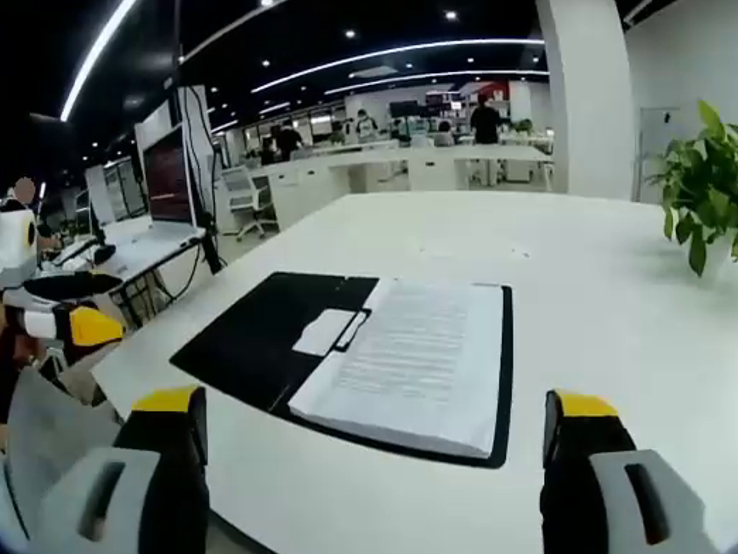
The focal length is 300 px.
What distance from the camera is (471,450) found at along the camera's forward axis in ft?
0.736

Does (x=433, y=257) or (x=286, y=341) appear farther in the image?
(x=433, y=257)

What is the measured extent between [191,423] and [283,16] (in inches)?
175.41

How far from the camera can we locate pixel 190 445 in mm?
68

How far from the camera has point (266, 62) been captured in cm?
385.7

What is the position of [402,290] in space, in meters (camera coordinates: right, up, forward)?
(0.055, -0.022, 0.490)

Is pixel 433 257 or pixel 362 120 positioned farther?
pixel 362 120

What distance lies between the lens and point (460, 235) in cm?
69.5

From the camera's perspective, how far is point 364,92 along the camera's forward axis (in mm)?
5470

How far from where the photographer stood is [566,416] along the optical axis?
0.079m

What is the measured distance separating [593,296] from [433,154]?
2.186 m

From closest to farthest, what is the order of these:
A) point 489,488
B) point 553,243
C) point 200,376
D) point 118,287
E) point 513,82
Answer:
1. point 489,488
2. point 200,376
3. point 118,287
4. point 553,243
5. point 513,82

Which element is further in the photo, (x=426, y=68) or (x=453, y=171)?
(x=426, y=68)

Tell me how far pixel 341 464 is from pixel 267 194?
11.064ft

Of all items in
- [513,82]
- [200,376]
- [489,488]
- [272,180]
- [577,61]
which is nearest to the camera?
[489,488]

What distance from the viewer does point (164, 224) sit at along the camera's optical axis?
0.657 meters

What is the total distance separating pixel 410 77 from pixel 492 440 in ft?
22.184

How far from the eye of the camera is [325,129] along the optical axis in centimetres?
563.4

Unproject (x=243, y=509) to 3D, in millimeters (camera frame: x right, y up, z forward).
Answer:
(-114, -215, 195)

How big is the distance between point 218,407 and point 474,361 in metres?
0.315

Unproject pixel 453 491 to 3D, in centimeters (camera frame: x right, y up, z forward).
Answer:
(7.1, -18.3, 19.9)

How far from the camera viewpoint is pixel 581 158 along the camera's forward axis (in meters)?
2.004

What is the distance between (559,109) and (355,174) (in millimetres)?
2334
